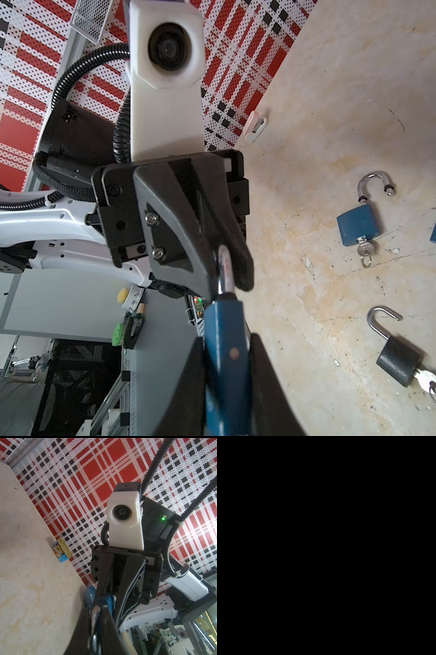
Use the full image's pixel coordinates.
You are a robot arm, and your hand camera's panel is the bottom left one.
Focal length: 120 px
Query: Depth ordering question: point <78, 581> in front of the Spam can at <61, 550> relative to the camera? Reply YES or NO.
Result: NO.
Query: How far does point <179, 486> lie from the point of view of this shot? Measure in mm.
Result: 632 mm.
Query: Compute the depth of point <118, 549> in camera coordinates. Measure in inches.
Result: 6.9 in.
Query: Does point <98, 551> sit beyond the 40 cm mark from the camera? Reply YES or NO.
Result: NO.
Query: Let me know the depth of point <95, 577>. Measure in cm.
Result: 20.0 cm.
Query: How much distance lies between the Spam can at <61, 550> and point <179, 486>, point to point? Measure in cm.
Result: 63.0 cm.
